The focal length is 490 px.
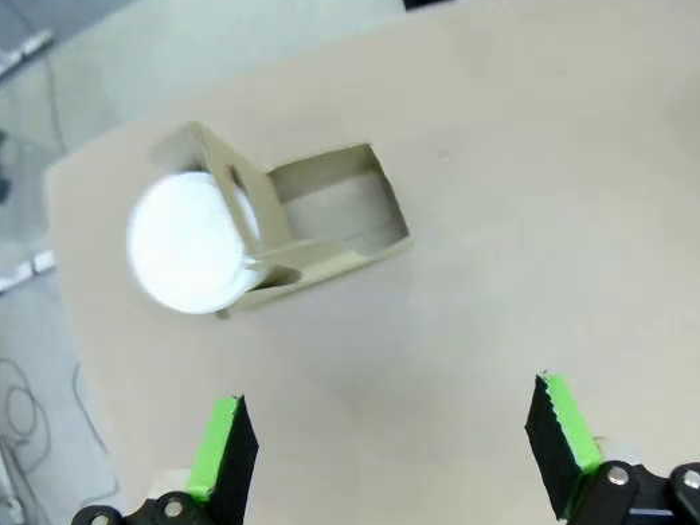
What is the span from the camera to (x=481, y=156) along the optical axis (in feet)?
1.51

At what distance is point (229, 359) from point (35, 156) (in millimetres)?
1646

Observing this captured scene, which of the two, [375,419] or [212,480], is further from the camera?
[375,419]

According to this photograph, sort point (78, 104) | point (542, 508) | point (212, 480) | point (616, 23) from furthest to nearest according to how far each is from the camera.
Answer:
point (78, 104)
point (616, 23)
point (542, 508)
point (212, 480)

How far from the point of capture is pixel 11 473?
144.5cm

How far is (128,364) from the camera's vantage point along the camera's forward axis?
48.9 centimetres

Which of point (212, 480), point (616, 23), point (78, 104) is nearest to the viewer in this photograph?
point (212, 480)

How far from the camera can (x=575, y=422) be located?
0.350 feet

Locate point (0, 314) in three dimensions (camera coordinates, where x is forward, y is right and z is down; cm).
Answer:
(152.6, -134.1, 18.8)

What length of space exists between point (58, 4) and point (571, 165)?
2230mm

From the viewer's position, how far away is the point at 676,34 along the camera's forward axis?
0.44 m

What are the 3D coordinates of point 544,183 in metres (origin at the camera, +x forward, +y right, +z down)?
(0.448, 0.190, -0.079)

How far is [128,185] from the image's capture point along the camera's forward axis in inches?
20.17

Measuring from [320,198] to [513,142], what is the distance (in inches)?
7.89

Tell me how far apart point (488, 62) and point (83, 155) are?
479mm

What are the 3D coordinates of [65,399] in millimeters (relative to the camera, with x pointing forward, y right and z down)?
(1440, -988, 464)

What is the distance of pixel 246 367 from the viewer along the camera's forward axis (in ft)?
1.54

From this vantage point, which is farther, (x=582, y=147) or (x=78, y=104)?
(x=78, y=104)

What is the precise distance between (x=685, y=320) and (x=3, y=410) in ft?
6.73

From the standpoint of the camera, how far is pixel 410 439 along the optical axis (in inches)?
17.33

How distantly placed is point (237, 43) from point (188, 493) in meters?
1.66

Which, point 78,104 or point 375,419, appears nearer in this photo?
point 375,419

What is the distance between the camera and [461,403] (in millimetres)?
437
